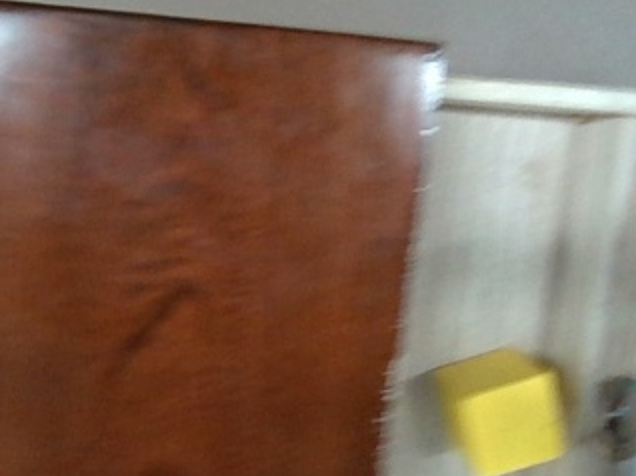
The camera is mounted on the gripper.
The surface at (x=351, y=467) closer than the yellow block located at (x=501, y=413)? Yes.
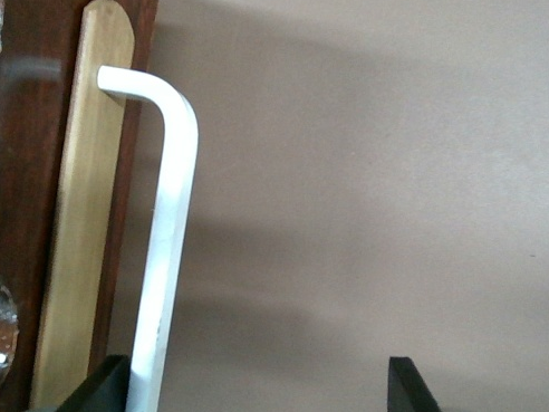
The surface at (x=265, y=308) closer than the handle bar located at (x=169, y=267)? No.
